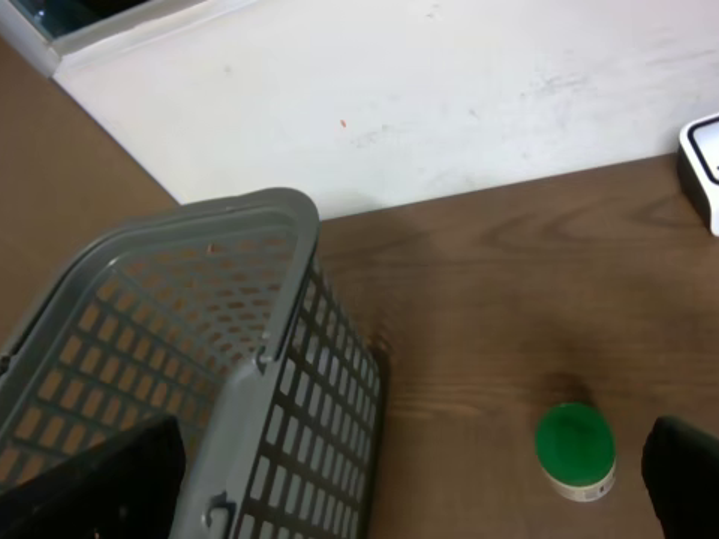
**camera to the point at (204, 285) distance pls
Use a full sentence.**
The point at (204, 285) has a depth from the camera of 56 centimetres.

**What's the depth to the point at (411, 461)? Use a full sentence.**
Measured from the camera, the point at (411, 461) is 53 centimetres away.

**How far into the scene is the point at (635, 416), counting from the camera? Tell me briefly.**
The camera depth at the point at (635, 416) is 46 centimetres.

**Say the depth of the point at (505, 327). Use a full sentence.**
Seen from the camera, the point at (505, 327) lies at a depth of 58 centimetres.

